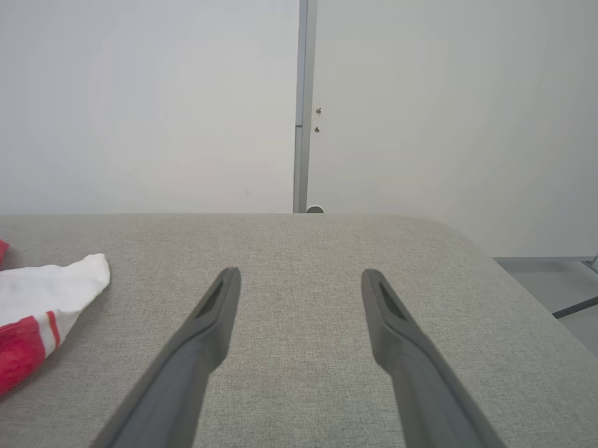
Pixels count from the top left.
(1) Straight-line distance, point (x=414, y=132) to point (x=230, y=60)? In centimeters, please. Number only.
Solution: 43.0
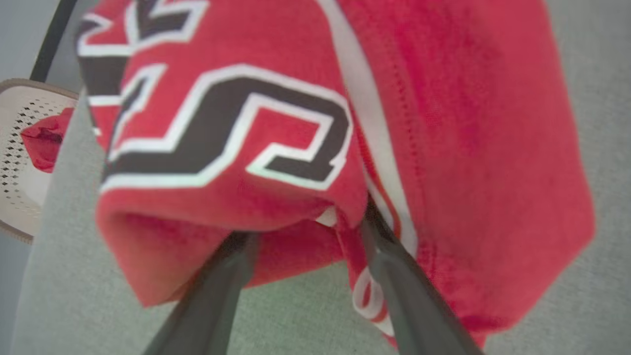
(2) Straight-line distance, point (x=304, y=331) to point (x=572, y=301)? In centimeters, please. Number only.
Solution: 14.7
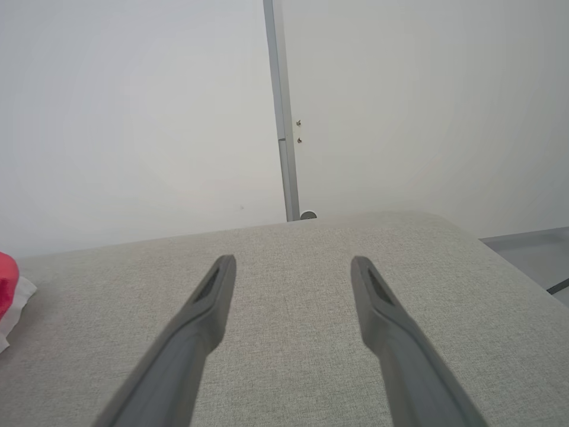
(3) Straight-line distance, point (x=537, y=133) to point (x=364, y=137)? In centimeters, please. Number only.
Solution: 48.0
